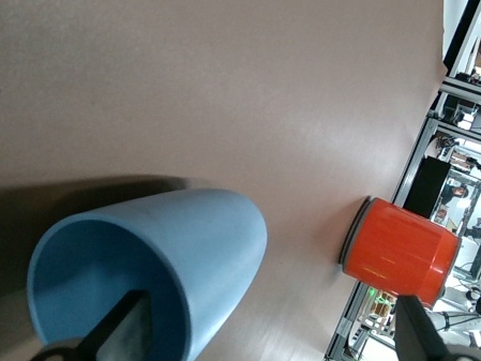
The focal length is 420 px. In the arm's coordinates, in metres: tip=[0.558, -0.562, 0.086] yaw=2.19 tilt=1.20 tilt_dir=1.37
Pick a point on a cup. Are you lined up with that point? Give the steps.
Cup: pixel (184, 246)
Spot straight below the gripper: (215, 284)
Gap right in the image: about 0.001 m
Gap up in the image: about 0.019 m
Image right, in the arm's axes = (cos(yaw), sin(yaw)) = (cos(2.19), sin(2.19)) = (-0.580, 0.814)
Image up, in the arm's axes = (-sin(yaw), cos(yaw)) = (-0.814, -0.580)
Move = gap right * image right + gap up * image up = 0.001 * (-0.580, 0.814) + 0.019 * (-0.814, -0.580) = (-0.016, -0.010) m
New position = tip + move = (0.558, -0.562) + (-0.016, -0.010) = (0.542, -0.572) m
Length of the move = sqrt((-0.016)^2 + (-0.010)^2) = 0.019 m
Lined up (within 0.02 m)? 0.019 < 0.02, so yes
